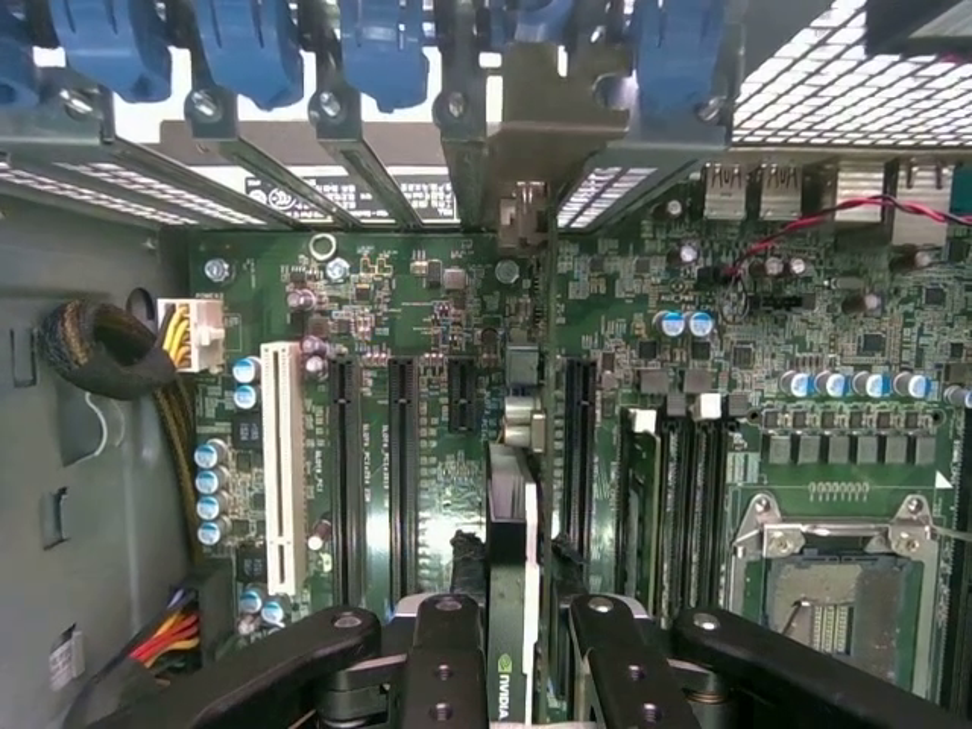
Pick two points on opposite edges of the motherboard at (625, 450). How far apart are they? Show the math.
Real span ≈ 26.5 cm
Opposite edges: (221, 470), (961, 434)
Span in pixels = √((961 − 221)² + (470 − 434)²) = 741 px
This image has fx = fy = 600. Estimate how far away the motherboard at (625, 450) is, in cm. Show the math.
Depth = focal length × real span / span in pixels = 600 × 26.5 / 741 = 21.5 cm
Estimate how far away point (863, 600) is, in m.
0.217
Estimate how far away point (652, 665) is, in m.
0.085
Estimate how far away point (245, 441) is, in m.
0.209
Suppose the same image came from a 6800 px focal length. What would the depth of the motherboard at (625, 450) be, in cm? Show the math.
Depth = focal length × real span / span in pixels = 6800 × 26.5 / 741 = 243.2 cm
